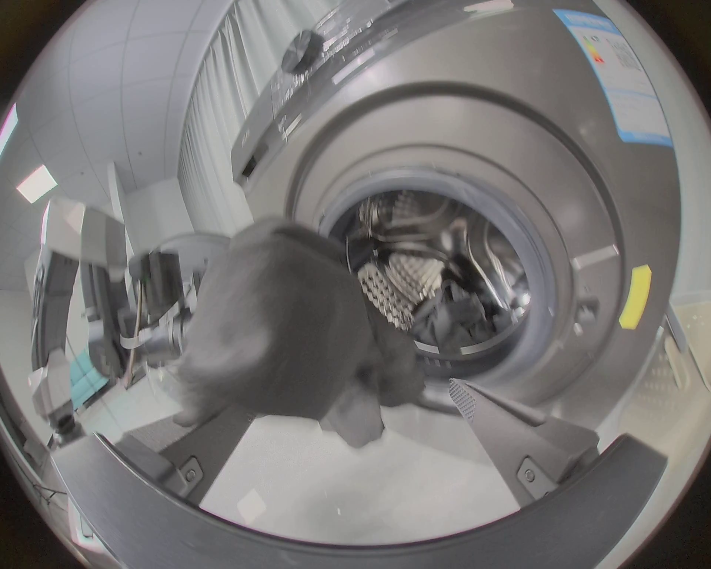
depth check: pixel x=478, y=150 vs pixel x=398, y=450, which is farther -> pixel x=398, y=450
Which is at less depth: pixel x=459, y=190 or pixel x=463, y=393? -> pixel x=463, y=393
How far does pixel x=463, y=393 sit from pixel x=510, y=146 in centimetres? Number only. -> 16
